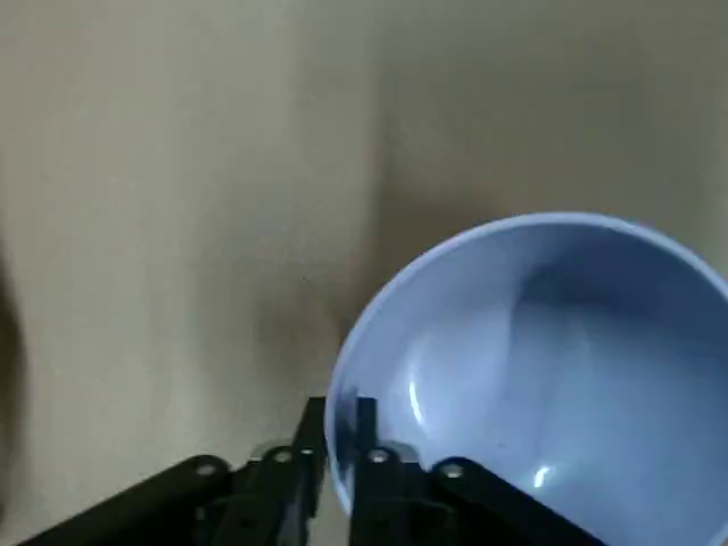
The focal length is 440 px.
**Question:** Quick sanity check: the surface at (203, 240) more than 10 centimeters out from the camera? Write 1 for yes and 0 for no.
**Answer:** 1

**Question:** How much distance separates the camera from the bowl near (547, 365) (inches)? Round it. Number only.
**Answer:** 7

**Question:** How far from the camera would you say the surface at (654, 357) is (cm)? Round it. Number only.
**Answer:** 15

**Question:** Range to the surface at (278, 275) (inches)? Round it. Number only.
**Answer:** 7

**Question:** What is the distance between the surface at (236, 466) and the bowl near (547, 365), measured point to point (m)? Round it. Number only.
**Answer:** 0.14

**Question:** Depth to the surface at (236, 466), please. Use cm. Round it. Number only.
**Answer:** 20

